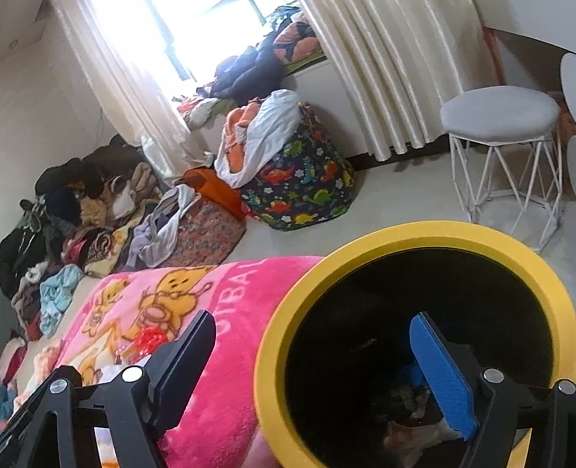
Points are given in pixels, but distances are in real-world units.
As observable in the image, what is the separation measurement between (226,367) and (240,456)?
0.110 metres

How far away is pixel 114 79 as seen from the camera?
143.9 cm

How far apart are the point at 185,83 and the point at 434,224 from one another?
7.655 feet

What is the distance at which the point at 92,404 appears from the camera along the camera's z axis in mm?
61

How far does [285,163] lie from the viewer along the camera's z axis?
1.144 meters

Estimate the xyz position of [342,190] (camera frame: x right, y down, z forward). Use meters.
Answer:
(0.251, -0.203, 1.303)

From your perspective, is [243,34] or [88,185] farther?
[243,34]

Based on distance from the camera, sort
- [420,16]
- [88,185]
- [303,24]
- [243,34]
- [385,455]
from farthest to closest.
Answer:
1. [243,34]
2. [88,185]
3. [303,24]
4. [420,16]
5. [385,455]

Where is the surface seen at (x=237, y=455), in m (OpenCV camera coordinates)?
(-0.055, 0.214, 0.217)

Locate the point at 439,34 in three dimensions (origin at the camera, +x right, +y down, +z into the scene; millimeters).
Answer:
(560, -776, 793)

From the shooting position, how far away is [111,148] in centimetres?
176.2

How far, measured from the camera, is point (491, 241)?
0.218 meters

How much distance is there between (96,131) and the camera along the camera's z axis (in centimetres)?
198.0

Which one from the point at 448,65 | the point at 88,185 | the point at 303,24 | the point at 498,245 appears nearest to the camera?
the point at 498,245

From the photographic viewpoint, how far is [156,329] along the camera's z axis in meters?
0.368

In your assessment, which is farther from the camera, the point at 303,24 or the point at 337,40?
the point at 303,24

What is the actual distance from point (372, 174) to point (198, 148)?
1133 millimetres

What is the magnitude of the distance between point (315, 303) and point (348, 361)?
9.9 cm

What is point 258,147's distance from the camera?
1110mm

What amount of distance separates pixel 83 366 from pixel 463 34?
5.208 feet

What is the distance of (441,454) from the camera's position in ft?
0.811

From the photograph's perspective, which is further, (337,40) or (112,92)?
(112,92)

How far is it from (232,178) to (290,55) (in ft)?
2.256
